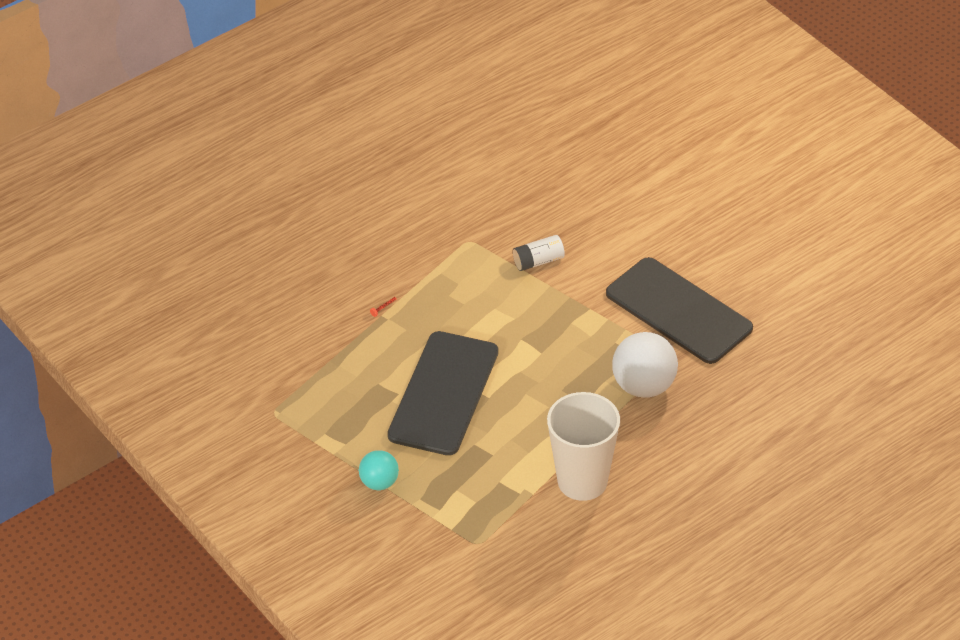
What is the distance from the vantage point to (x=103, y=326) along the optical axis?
286.8 centimetres

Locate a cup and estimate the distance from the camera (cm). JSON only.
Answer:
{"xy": [583, 443], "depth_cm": 271.0}

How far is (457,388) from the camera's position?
109.80 inches

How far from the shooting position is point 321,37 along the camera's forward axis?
317.4cm

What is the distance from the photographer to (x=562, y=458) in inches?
104.35

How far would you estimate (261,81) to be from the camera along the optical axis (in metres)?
3.124

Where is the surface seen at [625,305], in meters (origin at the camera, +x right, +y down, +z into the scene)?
(0.153, -0.015, 2.866)

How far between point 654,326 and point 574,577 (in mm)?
336

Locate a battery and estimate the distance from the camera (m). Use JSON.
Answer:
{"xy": [538, 252], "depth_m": 2.898}

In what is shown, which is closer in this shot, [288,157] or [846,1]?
[288,157]

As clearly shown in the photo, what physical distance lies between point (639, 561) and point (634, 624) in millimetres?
76

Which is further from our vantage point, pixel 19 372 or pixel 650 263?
pixel 19 372

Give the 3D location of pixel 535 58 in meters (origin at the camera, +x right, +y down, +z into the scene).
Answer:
(0.064, -0.302, 3.143)

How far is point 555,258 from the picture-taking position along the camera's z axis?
290.9cm

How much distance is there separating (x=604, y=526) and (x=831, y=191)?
53.3 centimetres

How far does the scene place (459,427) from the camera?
2.753m

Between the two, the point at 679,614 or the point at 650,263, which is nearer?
the point at 679,614

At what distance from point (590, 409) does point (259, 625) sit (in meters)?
0.821

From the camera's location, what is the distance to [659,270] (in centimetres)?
289.8
